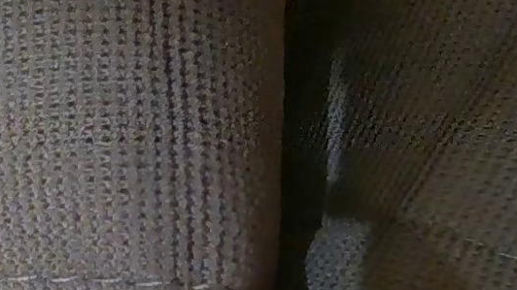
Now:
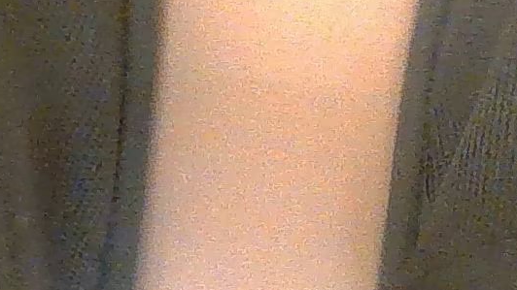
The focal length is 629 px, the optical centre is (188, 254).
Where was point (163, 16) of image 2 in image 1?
out of view
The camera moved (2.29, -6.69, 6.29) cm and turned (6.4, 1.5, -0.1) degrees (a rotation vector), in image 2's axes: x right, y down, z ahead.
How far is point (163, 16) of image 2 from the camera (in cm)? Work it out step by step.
Same point in image 1: out of view, so can't triangulate
Estimated depth ≈ 13.5 cm
